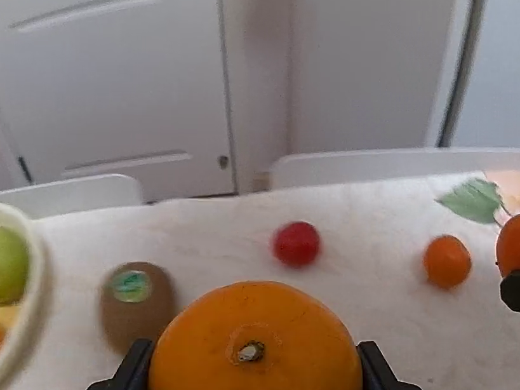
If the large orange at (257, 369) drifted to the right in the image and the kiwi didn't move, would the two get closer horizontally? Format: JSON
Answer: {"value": "no"}
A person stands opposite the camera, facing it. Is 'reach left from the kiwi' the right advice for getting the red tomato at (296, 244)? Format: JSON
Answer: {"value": "yes"}
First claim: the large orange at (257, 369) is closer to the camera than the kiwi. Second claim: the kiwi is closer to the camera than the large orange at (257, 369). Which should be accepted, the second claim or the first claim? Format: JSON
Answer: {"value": "the first claim"}
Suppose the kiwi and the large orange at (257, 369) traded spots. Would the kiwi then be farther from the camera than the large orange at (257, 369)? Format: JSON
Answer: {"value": "no"}
